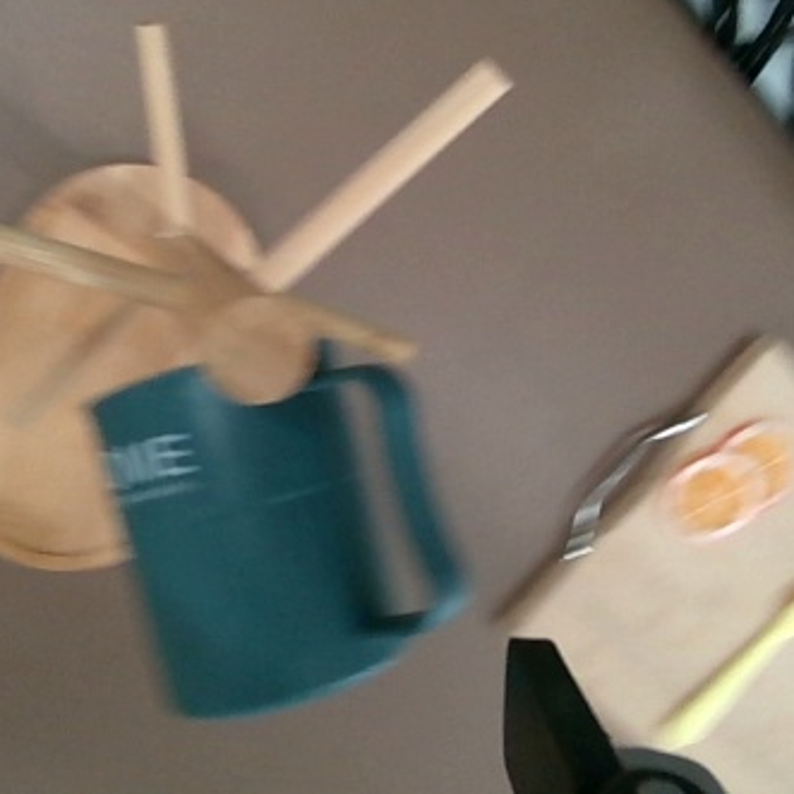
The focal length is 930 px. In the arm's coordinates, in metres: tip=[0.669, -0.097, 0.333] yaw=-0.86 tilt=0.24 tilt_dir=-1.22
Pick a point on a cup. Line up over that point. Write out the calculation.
Cup: pixel (243, 500)
Spot straight below the gripper: (175, 511)
Error right in the picture ≈ 0.017 m
Error up in the picture ≈ 0.003 m
Picture right, in the arm's axes = (cos(yaw), sin(yaw)) = (cos(-0.86), sin(-0.86)) = (0.652, -0.758)
Picture up, in the arm's axes = (-sin(yaw), cos(yaw)) = (0.758, 0.652)
Move = error right × picture right + error up × picture up = 0.017 × (0.652, -0.758) + 0.003 × (0.758, 0.652) = (0.013, -0.011) m
Goal = tip + move = (0.669, -0.097) + (0.013, -0.011) = (0.682, -0.108) m
Length of the move = √(0.013² + (-0.011)²) = 0.017 m
Already lined up (within 0.02 m)? 0.017 < 0.02, so yes
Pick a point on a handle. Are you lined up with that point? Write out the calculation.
Handle: pixel (370, 377)
Spot straight below the gripper: (175, 511)
Error right in the picture ≈ 0.055 m
Error up in the picture ≈ 0.035 m
Picture right, in the arm's axes = (cos(yaw), sin(yaw)) = (cos(-0.86), sin(-0.86)) = (0.652, -0.758)
Picture up, in the arm's axes = (-sin(yaw), cos(yaw)) = (0.758, 0.652)
Move = error right × picture right + error up × picture up = 0.055 × (0.652, -0.758) + 0.035 × (0.758, 0.652) = (0.062, -0.019) m
Goal = tip + move = (0.669, -0.097) + (0.062, -0.019) = (0.731, -0.116) m
Length of the move = √(0.062² + (-0.019)²) = 0.065 m
Lined up (within 0.02 m)? 0.065 ≥ 0.02, so no
